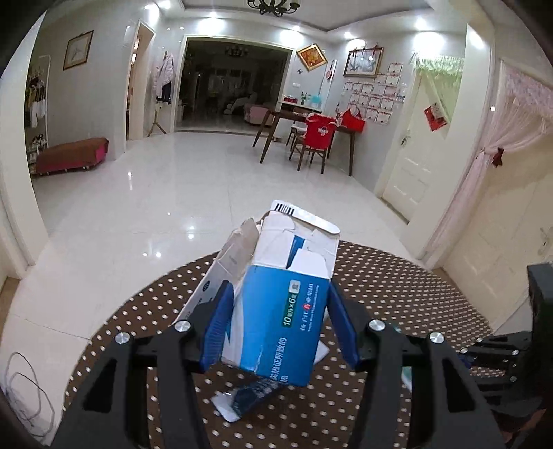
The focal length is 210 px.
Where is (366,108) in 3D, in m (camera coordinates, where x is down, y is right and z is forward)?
(-1.868, 1.355, 2.678)

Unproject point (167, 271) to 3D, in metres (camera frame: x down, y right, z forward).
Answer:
(0.221, -0.604, 1.041)

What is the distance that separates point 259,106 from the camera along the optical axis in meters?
4.340

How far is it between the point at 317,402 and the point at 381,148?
3037 mm

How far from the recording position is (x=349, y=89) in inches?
117.48

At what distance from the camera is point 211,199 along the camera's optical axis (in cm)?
175.0

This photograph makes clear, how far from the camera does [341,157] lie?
132.07 inches

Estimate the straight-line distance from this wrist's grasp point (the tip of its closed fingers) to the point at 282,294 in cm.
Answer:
1.8

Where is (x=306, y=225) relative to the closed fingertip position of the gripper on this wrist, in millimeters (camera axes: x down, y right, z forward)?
(-39, 20, 15)

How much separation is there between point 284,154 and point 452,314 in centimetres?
340.6

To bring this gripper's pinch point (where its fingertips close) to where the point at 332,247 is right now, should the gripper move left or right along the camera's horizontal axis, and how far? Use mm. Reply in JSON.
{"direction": "right", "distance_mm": 37}

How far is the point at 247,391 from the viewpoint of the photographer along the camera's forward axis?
127mm

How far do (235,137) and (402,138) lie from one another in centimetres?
298.0

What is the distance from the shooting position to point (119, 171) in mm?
1895

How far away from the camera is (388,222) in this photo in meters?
2.127

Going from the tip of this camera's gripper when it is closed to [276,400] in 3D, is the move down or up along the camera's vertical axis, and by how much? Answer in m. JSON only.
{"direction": "down", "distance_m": 0.096}

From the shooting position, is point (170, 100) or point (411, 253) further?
point (170, 100)

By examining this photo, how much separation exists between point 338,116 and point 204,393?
386.5 cm

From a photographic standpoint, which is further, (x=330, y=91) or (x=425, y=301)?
(x=330, y=91)

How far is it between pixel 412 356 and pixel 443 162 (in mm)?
1918

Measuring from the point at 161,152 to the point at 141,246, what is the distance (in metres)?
2.001

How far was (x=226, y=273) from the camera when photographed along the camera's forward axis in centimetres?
12.9

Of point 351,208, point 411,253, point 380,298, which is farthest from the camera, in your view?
point 351,208

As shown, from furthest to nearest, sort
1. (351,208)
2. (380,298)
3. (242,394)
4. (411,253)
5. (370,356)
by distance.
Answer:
(351,208) > (411,253) > (380,298) > (242,394) > (370,356)

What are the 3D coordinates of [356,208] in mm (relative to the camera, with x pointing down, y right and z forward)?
(-243, 847, 2199)

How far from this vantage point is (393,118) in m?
2.210

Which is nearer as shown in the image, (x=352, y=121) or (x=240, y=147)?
(x=352, y=121)
